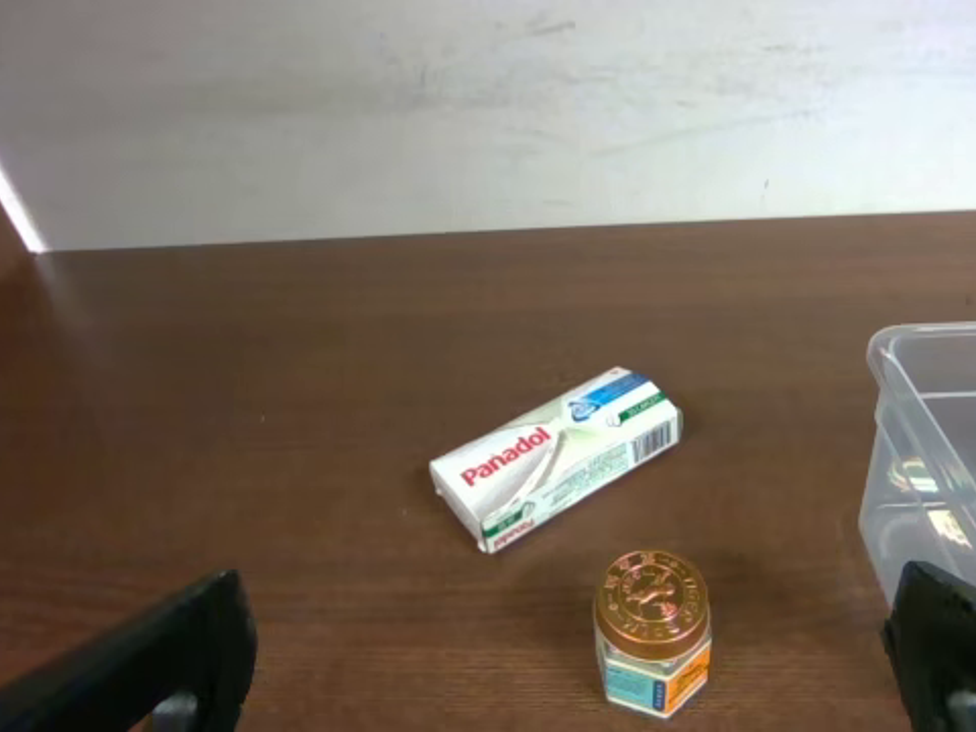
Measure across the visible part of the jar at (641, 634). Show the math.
True span ≈ 3.8 cm
Endpoints: (596, 634), (710, 634)
Span in pixels = 710 - 596 = 114 px
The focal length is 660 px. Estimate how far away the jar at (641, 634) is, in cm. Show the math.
Depth = focal length × true span / span in pixels = 660 × 3.8 / 114 = 22.0 cm
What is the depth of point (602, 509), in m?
0.329
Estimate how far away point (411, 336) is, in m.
0.477
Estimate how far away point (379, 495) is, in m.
0.345
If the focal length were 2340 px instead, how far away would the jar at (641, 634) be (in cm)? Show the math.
Depth = focal length × true span / span in pixels = 2340 × 3.8 / 114 = 78.0 cm
